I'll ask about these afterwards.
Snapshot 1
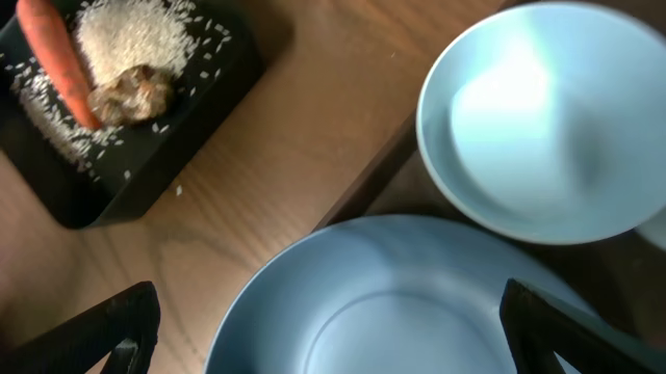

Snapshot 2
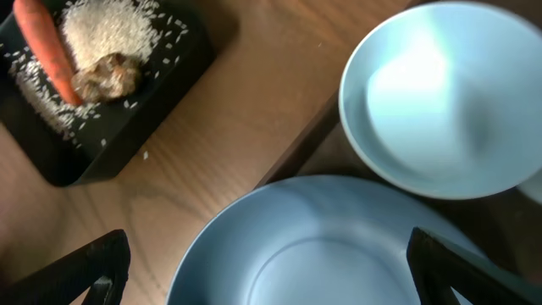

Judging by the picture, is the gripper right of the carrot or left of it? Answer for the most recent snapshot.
Right.

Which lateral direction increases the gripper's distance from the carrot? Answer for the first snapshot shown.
Right.

